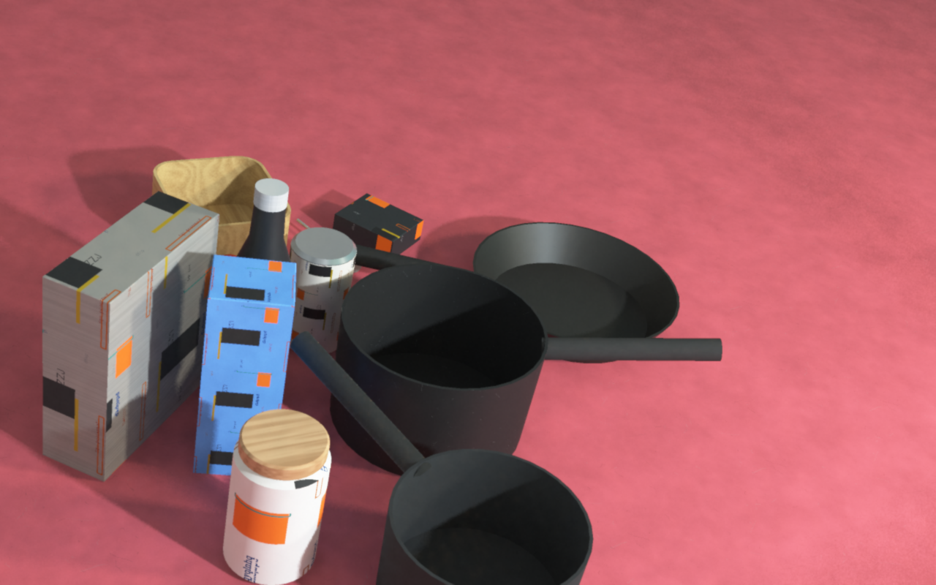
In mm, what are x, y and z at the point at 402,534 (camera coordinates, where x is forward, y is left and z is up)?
(1139, 57, -212)

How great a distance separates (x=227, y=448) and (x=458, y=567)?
0.761 ft

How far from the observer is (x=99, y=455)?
1.134 metres

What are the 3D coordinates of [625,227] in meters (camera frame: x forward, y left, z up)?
(1.685, -0.204, 0.085)

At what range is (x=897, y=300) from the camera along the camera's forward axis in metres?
1.659

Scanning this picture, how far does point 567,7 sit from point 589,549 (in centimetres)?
141.0

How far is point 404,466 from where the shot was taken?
43.61 inches

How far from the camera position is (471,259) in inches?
61.22

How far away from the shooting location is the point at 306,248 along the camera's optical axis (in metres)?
1.289

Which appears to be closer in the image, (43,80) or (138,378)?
(138,378)

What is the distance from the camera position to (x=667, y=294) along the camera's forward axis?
1.502m

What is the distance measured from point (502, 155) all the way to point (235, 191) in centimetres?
40.8

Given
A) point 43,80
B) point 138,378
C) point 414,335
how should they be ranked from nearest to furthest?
point 138,378, point 414,335, point 43,80

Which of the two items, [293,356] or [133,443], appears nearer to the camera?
[133,443]

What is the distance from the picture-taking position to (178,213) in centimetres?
116.4

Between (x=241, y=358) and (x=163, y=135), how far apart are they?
641 mm

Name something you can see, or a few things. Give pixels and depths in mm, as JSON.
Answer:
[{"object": "pot", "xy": [460, 351], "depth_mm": 1371}, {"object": "can", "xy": [321, 282], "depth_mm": 1290}]

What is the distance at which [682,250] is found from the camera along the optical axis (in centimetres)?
166.3
